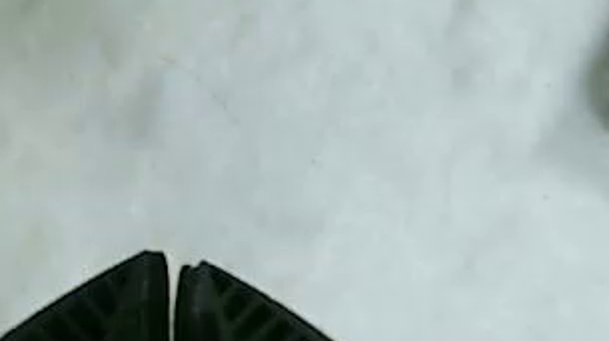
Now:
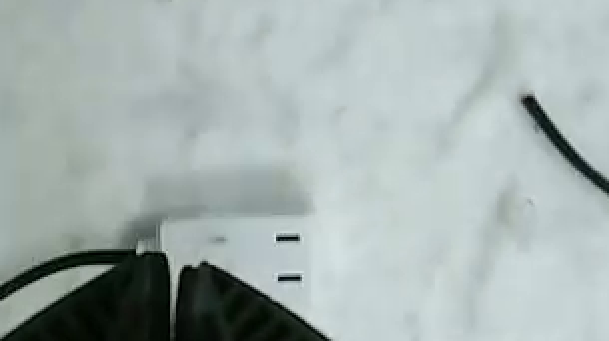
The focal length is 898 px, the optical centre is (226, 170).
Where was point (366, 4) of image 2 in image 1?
out of view
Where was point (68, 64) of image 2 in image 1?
out of view
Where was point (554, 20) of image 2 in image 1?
out of view
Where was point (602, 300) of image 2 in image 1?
out of view
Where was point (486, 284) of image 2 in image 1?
out of view
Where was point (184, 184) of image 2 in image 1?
out of view
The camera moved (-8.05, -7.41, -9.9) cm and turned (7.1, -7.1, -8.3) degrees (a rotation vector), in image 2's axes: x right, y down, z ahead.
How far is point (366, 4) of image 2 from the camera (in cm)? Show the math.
Match in image 1: out of view, so can't triangulate
Estimated depth ~ 28.0 cm
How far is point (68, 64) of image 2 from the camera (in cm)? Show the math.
Match in image 1: out of view, so can't triangulate
Estimated depth ~ 28.8 cm
